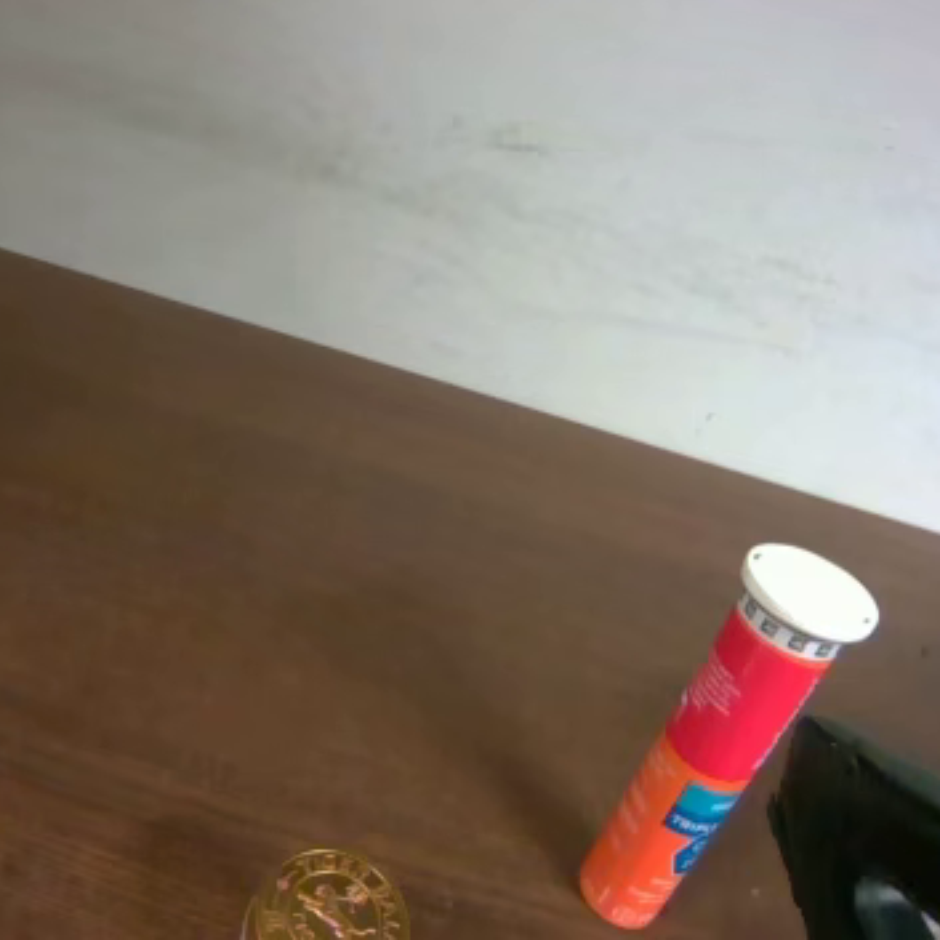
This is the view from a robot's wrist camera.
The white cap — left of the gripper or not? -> no
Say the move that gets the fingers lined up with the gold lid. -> 1.2 cm to the left, 16.2 cm down
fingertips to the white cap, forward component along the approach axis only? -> around 10.8 cm
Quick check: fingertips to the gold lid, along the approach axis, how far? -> around 10.5 cm
